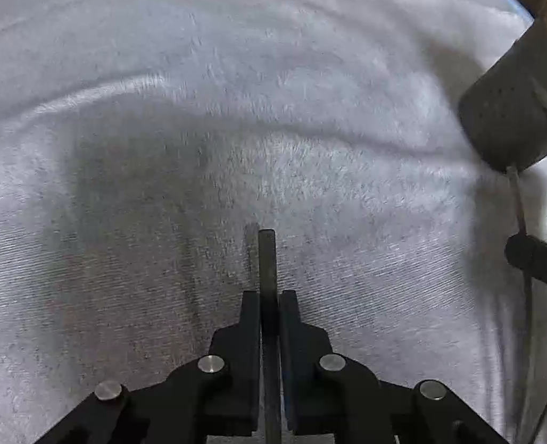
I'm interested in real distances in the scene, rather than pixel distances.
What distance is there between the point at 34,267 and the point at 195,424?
0.12 metres

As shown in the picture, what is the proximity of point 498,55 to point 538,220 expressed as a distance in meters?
0.19

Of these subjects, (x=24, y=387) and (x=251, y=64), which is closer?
(x=24, y=387)

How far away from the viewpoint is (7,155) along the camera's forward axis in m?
0.13

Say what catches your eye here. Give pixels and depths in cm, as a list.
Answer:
- dark chopstick [267,261]: 13.9 cm
- grey cloth [157,75]: 16.2 cm
- cup [525,107]: 14.5 cm

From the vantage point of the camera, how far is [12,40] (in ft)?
0.49

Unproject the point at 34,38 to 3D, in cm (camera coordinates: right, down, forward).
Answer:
(-16.5, -12.7, 15.4)

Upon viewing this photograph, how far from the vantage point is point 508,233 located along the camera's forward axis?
0.18m

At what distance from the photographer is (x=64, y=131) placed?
142 mm

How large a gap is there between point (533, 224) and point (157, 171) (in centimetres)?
25.9

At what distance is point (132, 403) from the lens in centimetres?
6.2

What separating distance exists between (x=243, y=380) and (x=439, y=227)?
0.14 m

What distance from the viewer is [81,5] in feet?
0.56

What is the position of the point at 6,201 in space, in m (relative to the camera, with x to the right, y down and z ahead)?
(-0.136, -0.010, 0.125)

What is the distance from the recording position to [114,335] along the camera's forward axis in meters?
0.12

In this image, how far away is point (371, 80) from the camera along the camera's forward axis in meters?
0.19

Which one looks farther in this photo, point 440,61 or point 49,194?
point 440,61

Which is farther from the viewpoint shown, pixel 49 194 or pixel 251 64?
pixel 251 64
